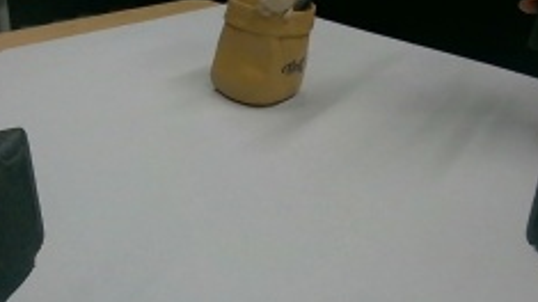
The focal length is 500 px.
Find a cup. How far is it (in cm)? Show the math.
Position in the image: (264, 40)
Endpoints: (249, 105), (271, 13)
Size in pixels = √((271 - 249)² + (105 - 13)²) = 95 px
Actual size ≈ 7.3 cm
Distance = focal length · actual size / size in pixels = 500 · 7.3 / 95 = 38.4 cm
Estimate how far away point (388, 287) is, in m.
0.244
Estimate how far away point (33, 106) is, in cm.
36.1
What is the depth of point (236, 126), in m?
0.373
